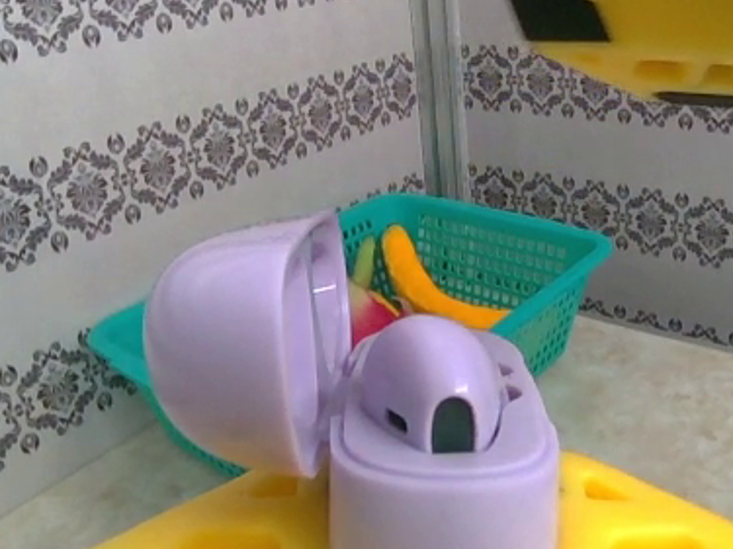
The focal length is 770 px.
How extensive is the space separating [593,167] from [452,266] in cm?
17.5

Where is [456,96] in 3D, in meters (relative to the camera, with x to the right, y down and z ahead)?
(0.098, -0.193, 0.817)

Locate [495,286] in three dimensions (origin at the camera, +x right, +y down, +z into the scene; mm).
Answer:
(120, 10, 708)

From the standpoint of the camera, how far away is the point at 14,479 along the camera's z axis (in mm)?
575

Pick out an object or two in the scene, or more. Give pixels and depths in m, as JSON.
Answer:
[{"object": "purple charging case", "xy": [444, 508], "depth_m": 0.062}]

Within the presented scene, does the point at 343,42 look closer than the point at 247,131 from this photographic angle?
No

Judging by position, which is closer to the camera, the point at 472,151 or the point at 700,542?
the point at 700,542

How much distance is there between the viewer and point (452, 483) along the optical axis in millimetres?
62

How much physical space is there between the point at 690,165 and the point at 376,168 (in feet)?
1.021

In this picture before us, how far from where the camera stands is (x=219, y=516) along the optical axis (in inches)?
3.10

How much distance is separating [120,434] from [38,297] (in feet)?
0.448

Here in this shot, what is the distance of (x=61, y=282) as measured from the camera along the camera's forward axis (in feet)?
1.872

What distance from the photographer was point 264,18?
0.653m

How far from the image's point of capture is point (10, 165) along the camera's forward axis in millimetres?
525

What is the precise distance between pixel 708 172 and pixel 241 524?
2.253 ft

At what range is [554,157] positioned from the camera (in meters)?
0.776

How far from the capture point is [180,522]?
7.8 centimetres

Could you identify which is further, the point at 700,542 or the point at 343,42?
the point at 343,42
